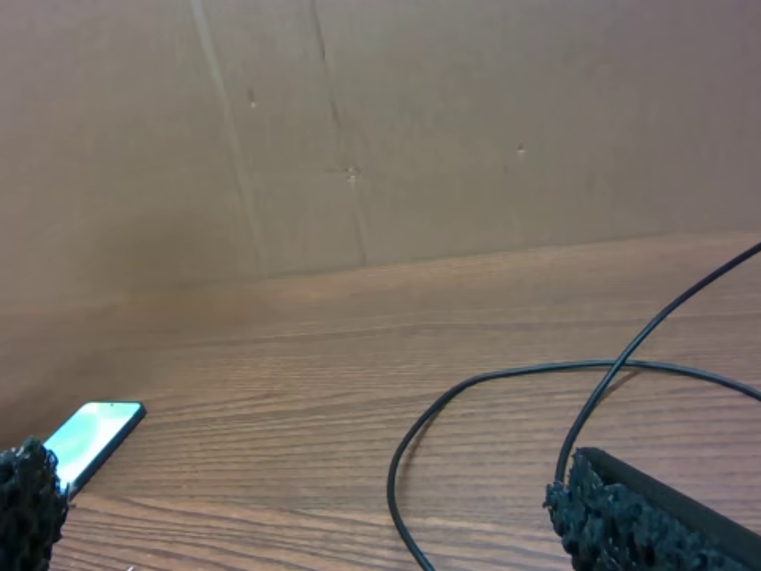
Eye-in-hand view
Q: Which way must you shift to be aligned with the phone: left or right?
A: Left.
Q: Still short of the phone after the jaws advance 20 cm straight ahead? Reply YES or NO.
A: YES.
